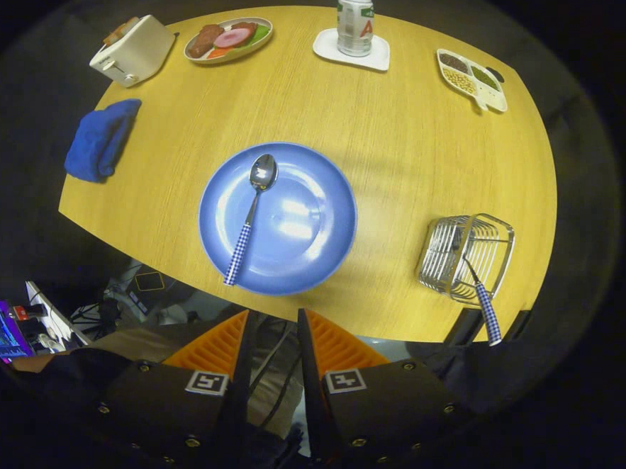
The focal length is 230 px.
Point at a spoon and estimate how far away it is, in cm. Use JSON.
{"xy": [249, 218], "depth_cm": 30.2}
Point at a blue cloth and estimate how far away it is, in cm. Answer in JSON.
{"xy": [98, 141], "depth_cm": 32.6}
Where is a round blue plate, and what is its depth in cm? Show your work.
Position in the image: (302, 242)
Edge pixels: (198, 219), (356, 219)
Size in the image = 356 - 198 = 158 px
Actual size: about 20.1 cm
Distance = focal length * actual size / size in the image = 230 * 20.1 / 158 = 29.3 cm
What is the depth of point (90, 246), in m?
0.85
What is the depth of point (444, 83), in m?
0.27
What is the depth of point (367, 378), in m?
0.06
